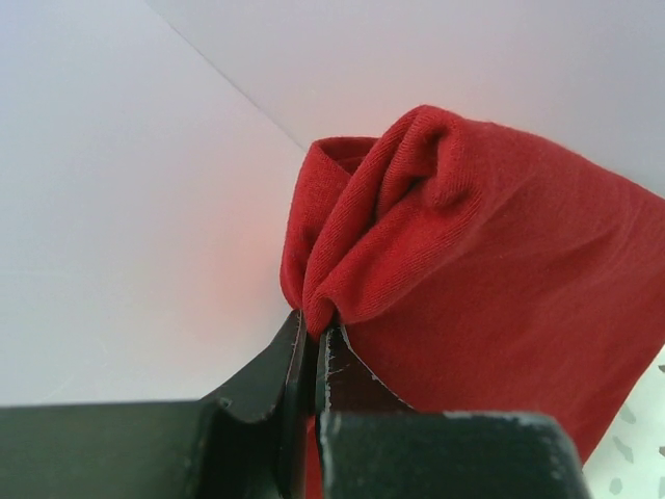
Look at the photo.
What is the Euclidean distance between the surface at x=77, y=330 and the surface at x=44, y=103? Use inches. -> ~8 in
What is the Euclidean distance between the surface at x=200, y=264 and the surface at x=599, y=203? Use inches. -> ~15 in
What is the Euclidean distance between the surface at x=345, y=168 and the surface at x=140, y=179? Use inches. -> ~12 in
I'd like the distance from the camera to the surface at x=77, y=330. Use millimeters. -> ~365 mm
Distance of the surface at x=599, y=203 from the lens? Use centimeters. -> ~16 cm
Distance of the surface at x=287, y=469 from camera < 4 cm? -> Nope
